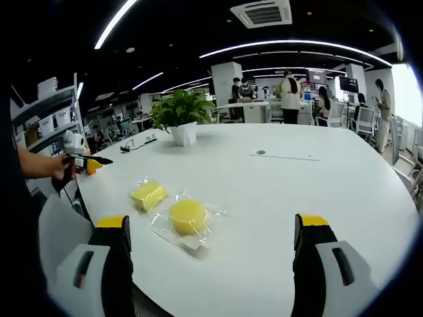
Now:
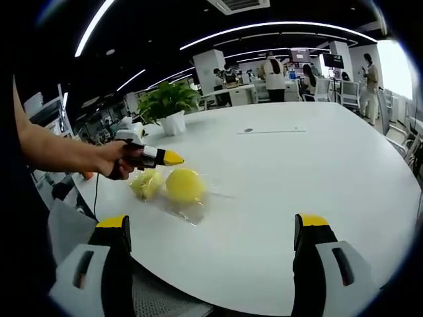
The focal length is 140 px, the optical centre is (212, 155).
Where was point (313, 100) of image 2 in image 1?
[326, 124]
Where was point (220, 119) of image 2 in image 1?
[232, 136]
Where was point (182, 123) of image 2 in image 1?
[193, 134]
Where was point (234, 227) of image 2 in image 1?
[235, 259]
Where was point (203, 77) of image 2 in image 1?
[219, 88]
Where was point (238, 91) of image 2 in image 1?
[252, 107]
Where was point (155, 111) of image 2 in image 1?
[167, 119]
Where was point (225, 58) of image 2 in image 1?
[242, 72]
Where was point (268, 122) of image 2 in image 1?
[281, 145]
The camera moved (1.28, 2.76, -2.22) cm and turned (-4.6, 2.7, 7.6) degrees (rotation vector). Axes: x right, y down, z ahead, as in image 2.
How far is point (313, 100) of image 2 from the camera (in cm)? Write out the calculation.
In image 1: (326, 124)
Lens distortion: too large to triangulate
Estimated depth ≈ 186.0 cm
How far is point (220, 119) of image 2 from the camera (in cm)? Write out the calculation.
In image 1: (232, 136)
Lens distortion: small
With the camera's turn undone = (232, 136) rotated by (4.6, -2.7, -7.6) degrees = (222, 122)
Shift in y = 122 − 119 = 3 px, too small to triangulate
Estimated depth ≈ 85.2 cm
